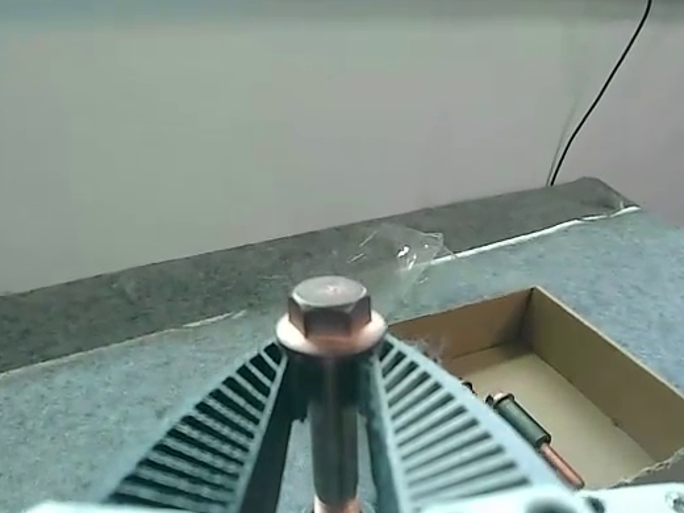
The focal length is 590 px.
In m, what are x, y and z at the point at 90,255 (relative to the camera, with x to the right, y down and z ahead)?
(-0.207, -0.001, 0.490)

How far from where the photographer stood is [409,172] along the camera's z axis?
62.8 cm

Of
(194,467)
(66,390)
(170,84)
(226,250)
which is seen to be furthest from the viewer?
(226,250)

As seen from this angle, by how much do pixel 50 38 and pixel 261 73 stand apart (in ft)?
0.519

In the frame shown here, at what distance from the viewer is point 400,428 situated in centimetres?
9.3

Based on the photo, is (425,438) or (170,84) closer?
(425,438)

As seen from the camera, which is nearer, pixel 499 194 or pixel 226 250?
pixel 226 250

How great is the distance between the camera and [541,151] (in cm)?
72.1

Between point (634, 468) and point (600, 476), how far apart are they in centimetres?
2.3

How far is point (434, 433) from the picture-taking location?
0.091m

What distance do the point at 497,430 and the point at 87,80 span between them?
0.426 meters

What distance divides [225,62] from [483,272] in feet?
0.976

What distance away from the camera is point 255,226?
55.9 cm

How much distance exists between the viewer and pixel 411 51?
0.560 m

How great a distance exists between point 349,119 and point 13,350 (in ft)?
1.105

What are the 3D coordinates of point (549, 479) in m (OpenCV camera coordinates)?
(0.028, 0.030, 0.080)

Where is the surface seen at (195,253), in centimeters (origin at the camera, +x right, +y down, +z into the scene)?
(-13.3, -0.3, 53.8)

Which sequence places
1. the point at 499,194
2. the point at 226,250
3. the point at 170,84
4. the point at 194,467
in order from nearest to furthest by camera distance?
the point at 194,467 < the point at 170,84 < the point at 226,250 < the point at 499,194

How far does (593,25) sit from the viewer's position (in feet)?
2.194

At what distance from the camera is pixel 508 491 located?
0.080 m

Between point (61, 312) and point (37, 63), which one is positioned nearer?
point (37, 63)

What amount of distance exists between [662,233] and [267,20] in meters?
0.493

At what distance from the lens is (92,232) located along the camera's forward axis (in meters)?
0.482
